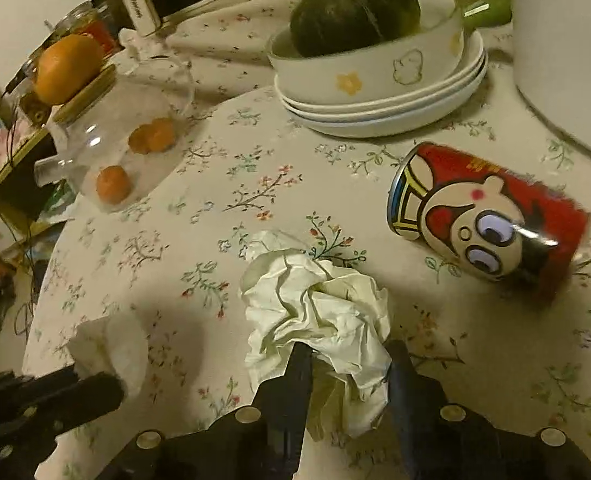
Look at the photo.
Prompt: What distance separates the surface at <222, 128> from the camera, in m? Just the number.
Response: 0.332

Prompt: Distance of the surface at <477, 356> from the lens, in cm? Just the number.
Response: 12.4

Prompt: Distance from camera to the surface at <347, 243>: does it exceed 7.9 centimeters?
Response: yes

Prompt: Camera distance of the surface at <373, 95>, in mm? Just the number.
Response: 192

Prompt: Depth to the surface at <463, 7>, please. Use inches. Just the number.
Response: 7.7

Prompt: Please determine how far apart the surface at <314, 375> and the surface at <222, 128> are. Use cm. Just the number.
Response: 28.6

